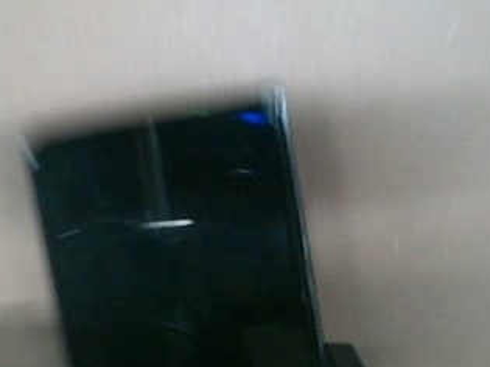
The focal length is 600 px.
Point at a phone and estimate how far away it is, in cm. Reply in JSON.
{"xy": [171, 212], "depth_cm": 16.1}
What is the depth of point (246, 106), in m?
0.159
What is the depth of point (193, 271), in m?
0.162
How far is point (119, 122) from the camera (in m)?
0.173
